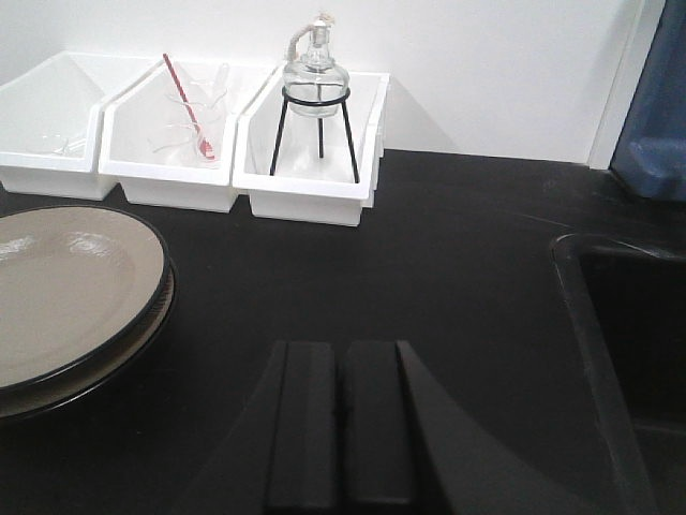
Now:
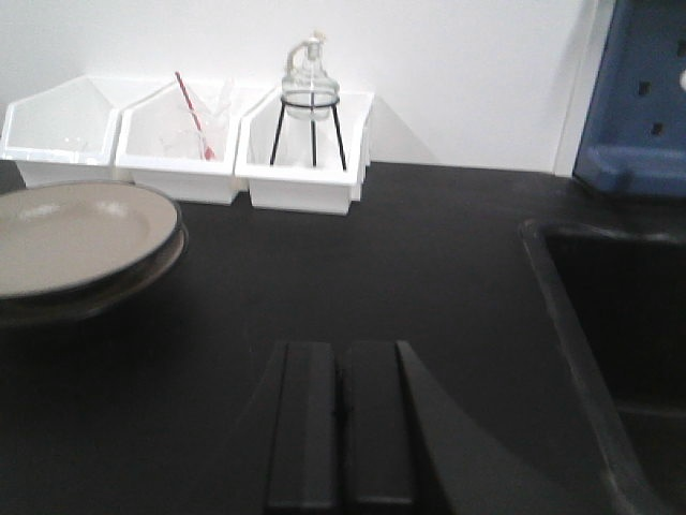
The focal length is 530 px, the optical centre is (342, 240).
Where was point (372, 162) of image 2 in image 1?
[386, 151]
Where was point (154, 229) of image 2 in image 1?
[139, 276]
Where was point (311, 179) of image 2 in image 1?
[318, 193]
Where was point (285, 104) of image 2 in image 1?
[288, 99]
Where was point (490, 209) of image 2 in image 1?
[517, 217]
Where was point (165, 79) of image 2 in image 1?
[154, 58]
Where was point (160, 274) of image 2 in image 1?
[146, 337]
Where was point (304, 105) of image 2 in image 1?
[310, 101]
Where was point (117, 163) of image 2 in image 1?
[100, 170]
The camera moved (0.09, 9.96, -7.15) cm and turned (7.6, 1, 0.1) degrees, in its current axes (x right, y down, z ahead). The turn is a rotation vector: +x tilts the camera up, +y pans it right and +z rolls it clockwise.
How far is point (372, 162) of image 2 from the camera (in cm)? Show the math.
In image 1: (386, 151)
Lens distortion: small
With the camera's turn undone = (386, 151) rotated by (-7.6, -1, -0.1) degrees = (376, 222)
Parallax in y = 222 − 162 = 60 px
Pixels from centre = 222 − 240 = -18 px
Depth = (focal length × move down − pixels from centre × move ahead) ÷ parallax = (530 × 9.96 − (-18) × (-7.15)) ÷ 60 = (5278.8 − 128.7) ÷ 60 = 5150.1 ÷ 60 = 85.8 cm
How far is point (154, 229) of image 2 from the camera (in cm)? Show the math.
In image 1: (139, 276)
Lens distortion: small
With the camera's turn undone = (139, 276) rotated by (-7.6, -1, -0.1) degrees = (125, 349)
Parallax in y = 349 − 229 = 120 px
Pixels from centre = 349 − 240 = 109 px
Depth = (focal length × move down − pixels from centre × move ahead) ÷ parallax = (530 × 9.96 − 109 × (-7.15)) ÷ 120 = (5278.8 − (-779.35)) ÷ 120 = 6058.15 ÷ 120 = 50.5 cm
